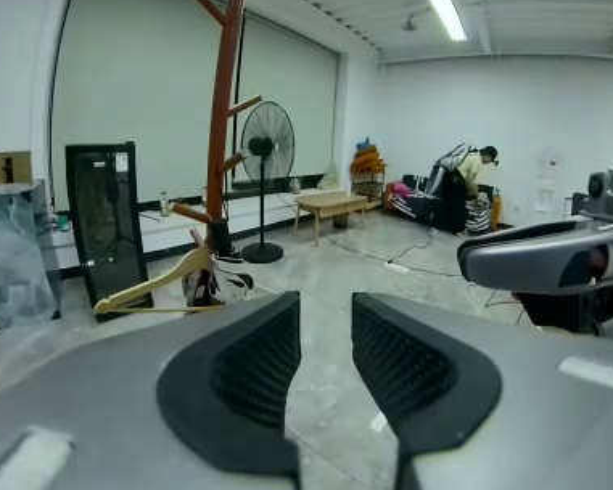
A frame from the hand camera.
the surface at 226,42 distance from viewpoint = 32 centimetres.
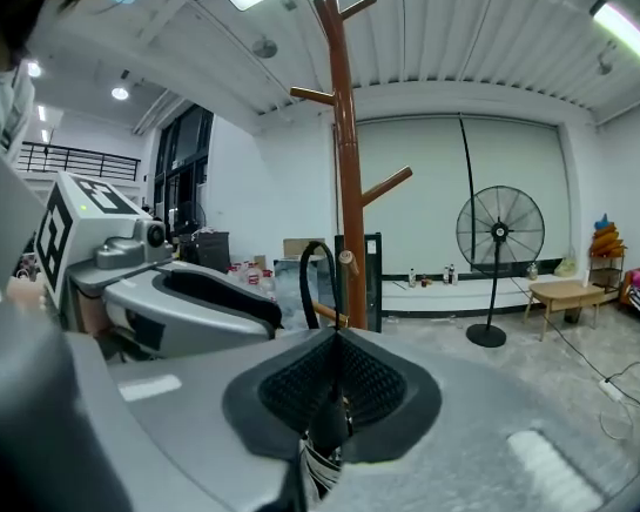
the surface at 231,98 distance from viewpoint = 164 centimetres.
